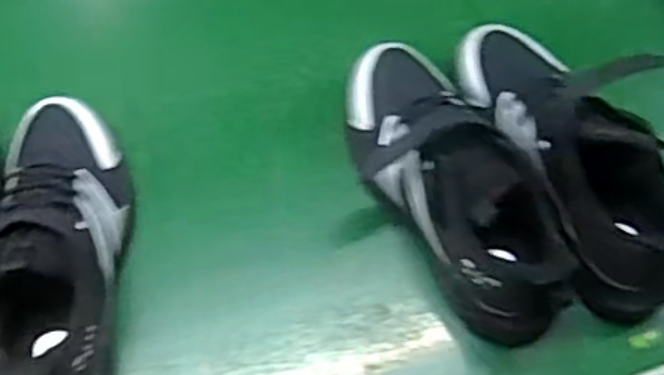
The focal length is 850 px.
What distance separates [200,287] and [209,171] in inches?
4.09

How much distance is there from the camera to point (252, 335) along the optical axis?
2.212 ft

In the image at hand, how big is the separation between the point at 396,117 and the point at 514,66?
11.4 centimetres

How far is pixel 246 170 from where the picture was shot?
73.1 centimetres

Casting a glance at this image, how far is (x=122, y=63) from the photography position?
77.1 cm

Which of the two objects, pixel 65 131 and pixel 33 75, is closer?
pixel 65 131

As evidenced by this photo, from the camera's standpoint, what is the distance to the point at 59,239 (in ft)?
1.872

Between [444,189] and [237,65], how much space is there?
25.9cm

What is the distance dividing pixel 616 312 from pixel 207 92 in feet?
1.288

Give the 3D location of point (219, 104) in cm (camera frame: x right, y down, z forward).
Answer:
(-10.2, -7.6, 76.1)

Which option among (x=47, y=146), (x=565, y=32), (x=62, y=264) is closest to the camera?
(x=62, y=264)

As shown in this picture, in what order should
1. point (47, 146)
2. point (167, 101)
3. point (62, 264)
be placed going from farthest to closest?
point (167, 101)
point (47, 146)
point (62, 264)

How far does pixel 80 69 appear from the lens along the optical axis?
0.765 meters

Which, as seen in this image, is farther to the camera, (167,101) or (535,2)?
(535,2)

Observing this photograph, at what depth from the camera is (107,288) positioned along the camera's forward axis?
24.94 inches

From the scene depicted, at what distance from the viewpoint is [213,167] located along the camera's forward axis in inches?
28.63

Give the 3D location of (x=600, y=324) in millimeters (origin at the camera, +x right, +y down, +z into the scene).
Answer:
(210, 108, 684)

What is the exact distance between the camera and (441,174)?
0.640 meters

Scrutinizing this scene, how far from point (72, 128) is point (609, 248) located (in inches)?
16.84

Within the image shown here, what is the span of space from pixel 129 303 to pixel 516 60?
0.379 m

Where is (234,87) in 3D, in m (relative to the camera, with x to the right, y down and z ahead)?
(-0.090, -0.092, 0.776)

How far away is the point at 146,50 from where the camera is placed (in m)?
0.784

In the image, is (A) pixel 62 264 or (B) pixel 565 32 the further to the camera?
(B) pixel 565 32
